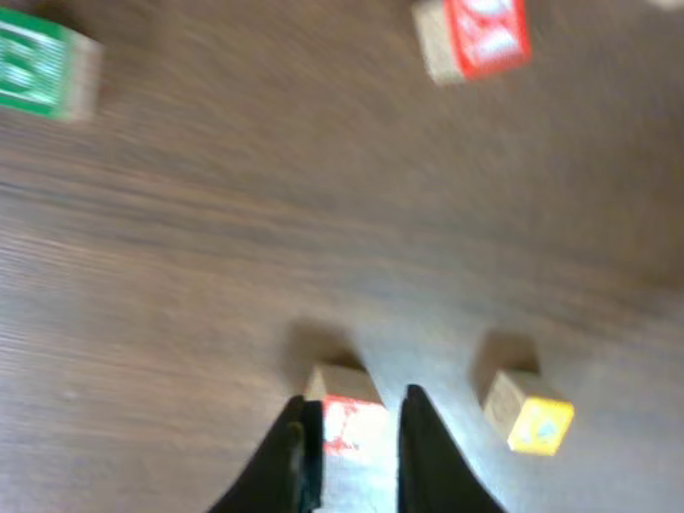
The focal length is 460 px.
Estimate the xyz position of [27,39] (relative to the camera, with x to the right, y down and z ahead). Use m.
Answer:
(-0.102, -0.071, 0.149)

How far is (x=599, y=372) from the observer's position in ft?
0.905

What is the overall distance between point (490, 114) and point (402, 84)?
0.046 metres

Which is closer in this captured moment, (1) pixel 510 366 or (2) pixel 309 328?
(2) pixel 309 328

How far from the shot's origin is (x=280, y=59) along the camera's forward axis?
19.3cm

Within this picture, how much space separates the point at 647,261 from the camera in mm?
259

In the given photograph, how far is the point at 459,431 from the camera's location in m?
0.269

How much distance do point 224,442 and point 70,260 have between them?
0.390 feet

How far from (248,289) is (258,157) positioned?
0.062 metres

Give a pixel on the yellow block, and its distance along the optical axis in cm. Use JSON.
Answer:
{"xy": [532, 422], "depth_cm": 23.9}

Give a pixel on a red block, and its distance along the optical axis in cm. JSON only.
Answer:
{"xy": [475, 34], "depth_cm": 17.5}

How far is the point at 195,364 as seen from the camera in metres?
0.226

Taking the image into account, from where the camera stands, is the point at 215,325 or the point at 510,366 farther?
the point at 510,366

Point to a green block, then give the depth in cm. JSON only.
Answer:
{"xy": [23, 57], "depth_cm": 15.1}

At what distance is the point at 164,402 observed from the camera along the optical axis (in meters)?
0.229

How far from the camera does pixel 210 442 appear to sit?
241 millimetres

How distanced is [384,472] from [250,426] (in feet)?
0.280

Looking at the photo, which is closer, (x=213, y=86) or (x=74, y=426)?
(x=213, y=86)

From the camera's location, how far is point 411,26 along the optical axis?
199 mm

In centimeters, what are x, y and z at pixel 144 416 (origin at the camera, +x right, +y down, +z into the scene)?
(-9.8, 8.0, 23.0)
